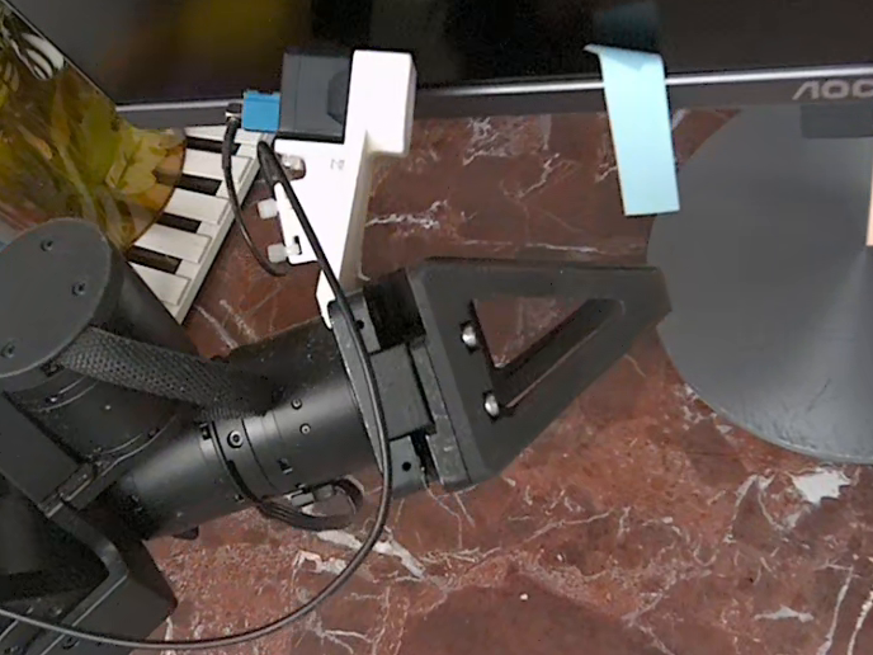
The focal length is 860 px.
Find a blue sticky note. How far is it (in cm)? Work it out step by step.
Position in the image: (631, 70)
Edge pixels: (623, 49), (661, 213)
Apparent size = √((661 − 623)² + (213 − 49)²) = 168 px
Actual size ≈ 6.0 cm
Depth = focal length × actual size / apparent size = 860 × 6.0 / 168 = 30.7 cm
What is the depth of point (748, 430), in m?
0.405
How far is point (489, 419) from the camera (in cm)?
26.6
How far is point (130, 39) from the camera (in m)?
0.351
